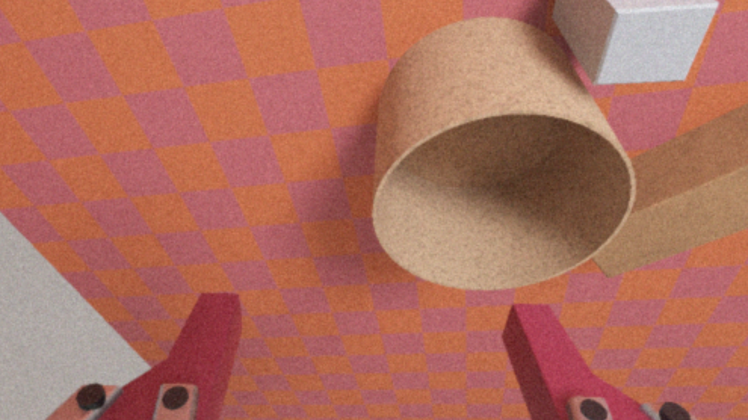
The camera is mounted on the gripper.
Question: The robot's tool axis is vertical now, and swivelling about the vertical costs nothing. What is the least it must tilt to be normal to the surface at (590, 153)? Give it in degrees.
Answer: 89 degrees

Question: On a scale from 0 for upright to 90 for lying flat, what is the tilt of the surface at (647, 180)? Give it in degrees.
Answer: 0 degrees

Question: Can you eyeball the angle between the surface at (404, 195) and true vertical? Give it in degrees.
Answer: 1 degree

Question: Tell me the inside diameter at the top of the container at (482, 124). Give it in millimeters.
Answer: 86 millimetres

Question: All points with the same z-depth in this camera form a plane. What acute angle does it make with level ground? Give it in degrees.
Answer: 45 degrees

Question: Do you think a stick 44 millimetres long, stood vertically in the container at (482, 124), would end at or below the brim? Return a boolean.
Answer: true

